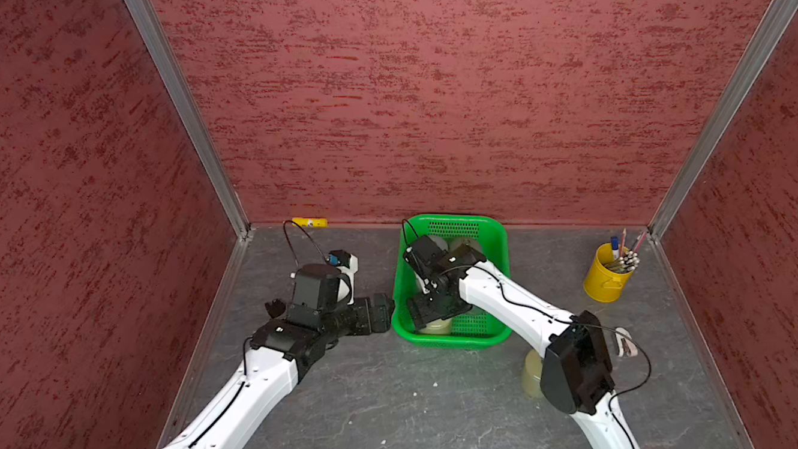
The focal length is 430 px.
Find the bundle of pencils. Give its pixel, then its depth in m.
(624, 260), 0.941 m
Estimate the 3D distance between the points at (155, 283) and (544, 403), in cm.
83.9
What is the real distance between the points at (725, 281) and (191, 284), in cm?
124.2
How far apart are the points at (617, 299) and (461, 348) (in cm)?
42.0
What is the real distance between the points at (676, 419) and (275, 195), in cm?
110.3
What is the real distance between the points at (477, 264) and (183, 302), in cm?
70.4
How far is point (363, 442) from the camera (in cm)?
86.0
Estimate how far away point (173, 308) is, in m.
0.95
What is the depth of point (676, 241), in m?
1.19
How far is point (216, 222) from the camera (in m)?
1.15
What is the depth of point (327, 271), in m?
0.65
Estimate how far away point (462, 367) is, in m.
0.96
